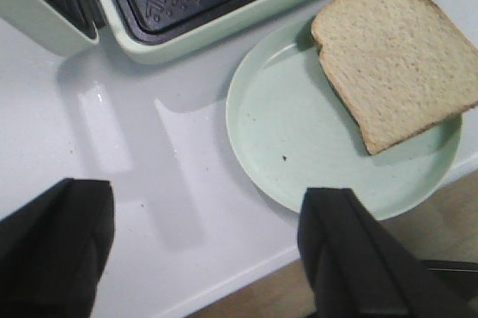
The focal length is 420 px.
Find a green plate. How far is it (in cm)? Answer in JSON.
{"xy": [296, 140], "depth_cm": 35.7}
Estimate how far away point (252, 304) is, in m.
1.04
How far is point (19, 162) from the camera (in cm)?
38.8
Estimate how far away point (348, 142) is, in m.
0.35
